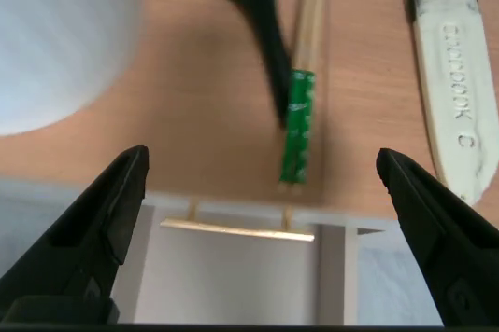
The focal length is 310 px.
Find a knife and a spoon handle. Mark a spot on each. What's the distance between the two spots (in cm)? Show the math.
Knife: pixel (458, 99), depth ≈ 20.9 cm
Spoon handle: pixel (266, 52), depth ≈ 21.6 cm
Difference in the image plane ≈ 13.7 cm
Depth difference = 21.6 - 20.9 = 0.7 cm
Total distance = √(difference in the image plane² + depth difference²) = √(13.7² + 0.7²) = 13.7 cm
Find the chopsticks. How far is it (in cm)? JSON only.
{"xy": [300, 127], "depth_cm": 20.3}
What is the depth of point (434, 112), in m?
0.21
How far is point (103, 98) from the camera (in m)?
0.21
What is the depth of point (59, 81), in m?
0.17
